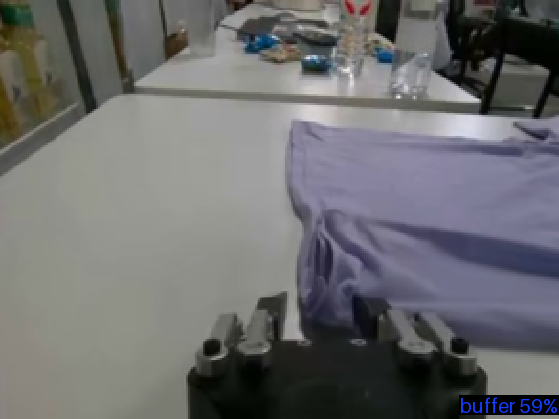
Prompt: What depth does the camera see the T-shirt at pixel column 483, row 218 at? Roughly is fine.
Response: About 31 cm.

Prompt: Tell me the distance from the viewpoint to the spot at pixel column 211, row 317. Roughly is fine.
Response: 22 cm.

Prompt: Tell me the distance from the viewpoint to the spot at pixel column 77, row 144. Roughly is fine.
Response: Roughly 42 cm.

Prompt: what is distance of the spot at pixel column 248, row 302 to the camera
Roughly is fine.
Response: The camera is 23 cm from the spot at pixel column 248, row 302.

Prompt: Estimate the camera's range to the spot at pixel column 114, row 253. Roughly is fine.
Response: Roughly 27 cm.

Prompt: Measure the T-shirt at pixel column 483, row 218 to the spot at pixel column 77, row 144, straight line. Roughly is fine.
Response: 41 cm

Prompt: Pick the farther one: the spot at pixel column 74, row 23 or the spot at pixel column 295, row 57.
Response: The spot at pixel column 74, row 23 lies farther out.

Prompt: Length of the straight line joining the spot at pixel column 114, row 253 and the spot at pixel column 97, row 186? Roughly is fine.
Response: approx 10 cm

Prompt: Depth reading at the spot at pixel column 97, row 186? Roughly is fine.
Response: I'd say 35 cm.

